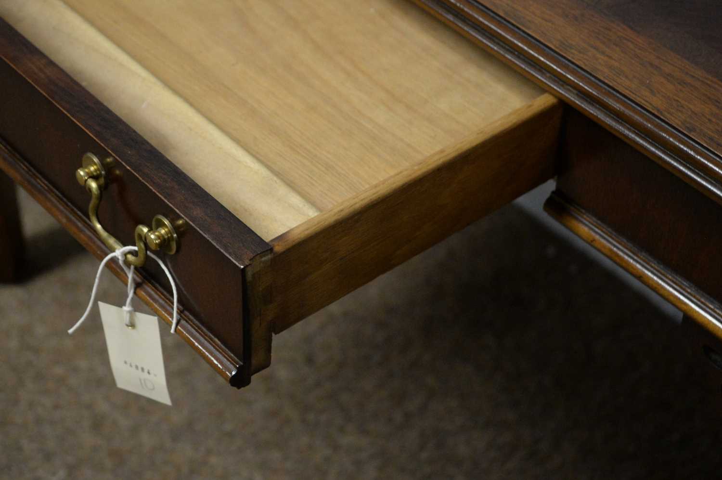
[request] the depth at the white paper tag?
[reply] 910 mm
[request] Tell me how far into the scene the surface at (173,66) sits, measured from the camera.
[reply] 934 mm
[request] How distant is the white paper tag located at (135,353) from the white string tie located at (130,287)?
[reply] 49 mm
